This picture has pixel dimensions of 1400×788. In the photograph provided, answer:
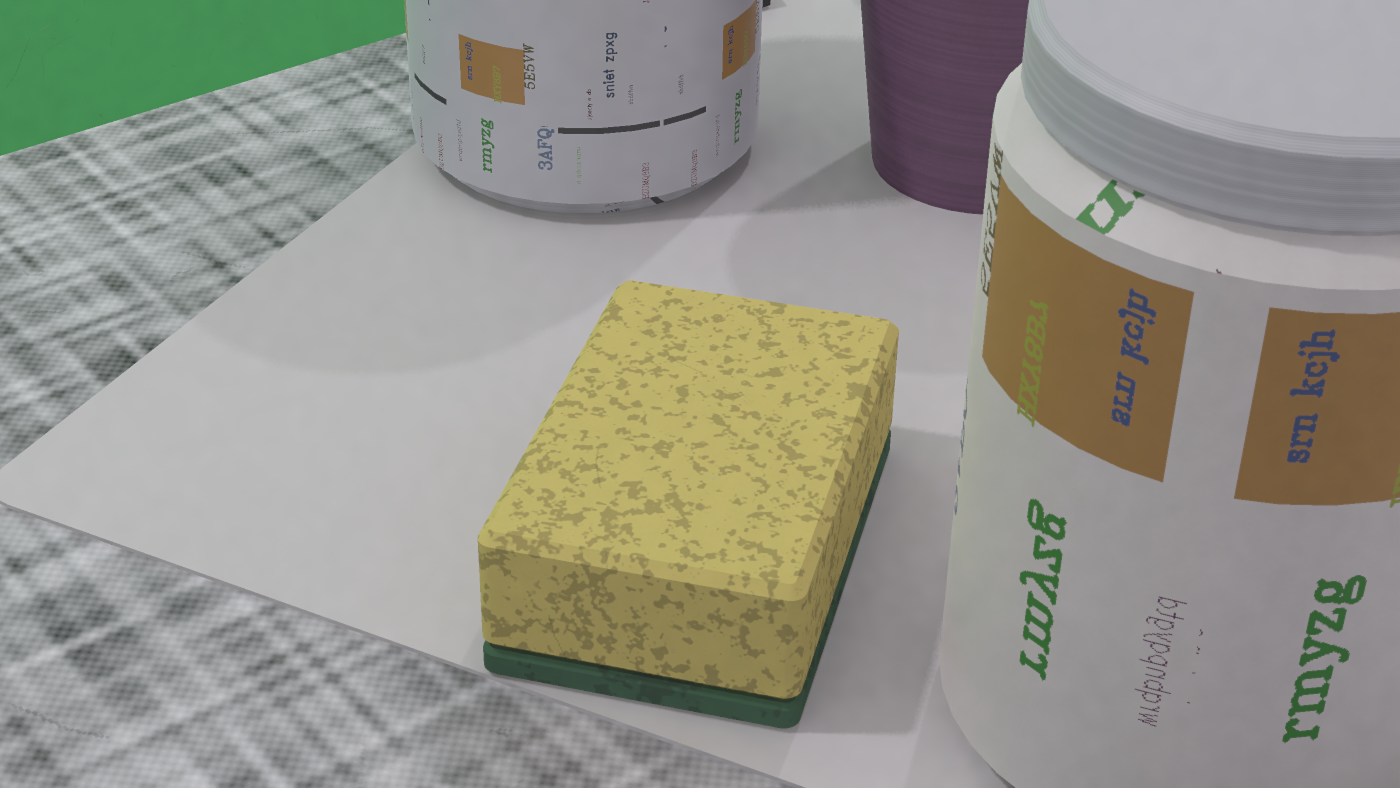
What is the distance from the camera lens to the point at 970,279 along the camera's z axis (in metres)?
0.520

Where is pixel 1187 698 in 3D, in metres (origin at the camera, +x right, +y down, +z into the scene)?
(0.074, 0.046, 0.346)

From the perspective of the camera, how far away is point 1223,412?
1.039 feet

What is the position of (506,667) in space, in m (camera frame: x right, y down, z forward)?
(-0.034, 0.049, 0.403)

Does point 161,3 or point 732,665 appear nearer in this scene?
point 732,665

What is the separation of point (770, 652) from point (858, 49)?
0.273m

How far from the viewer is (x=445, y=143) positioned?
54.1 cm

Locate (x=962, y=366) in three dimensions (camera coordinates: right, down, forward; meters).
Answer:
(0.057, -0.006, 0.491)

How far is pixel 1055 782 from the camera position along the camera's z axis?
368mm

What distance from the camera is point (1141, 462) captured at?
1.074ft

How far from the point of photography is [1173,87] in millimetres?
307

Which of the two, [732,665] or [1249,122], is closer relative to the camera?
[1249,122]

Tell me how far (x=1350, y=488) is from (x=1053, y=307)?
1.93 inches

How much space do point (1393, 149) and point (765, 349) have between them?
0.163 metres

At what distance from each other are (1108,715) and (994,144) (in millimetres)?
91

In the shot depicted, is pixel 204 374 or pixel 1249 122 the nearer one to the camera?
pixel 1249 122

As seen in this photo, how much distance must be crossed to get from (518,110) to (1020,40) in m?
0.116

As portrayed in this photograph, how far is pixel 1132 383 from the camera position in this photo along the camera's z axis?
32.1 centimetres

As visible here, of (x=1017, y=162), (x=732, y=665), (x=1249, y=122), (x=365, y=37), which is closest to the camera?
(x=1249, y=122)

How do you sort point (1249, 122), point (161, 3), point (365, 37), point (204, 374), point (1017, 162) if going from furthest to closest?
1. point (365, 37)
2. point (161, 3)
3. point (204, 374)
4. point (1017, 162)
5. point (1249, 122)

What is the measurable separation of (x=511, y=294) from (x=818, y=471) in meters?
0.130

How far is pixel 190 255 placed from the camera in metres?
0.526

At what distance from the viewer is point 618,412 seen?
41.9 cm
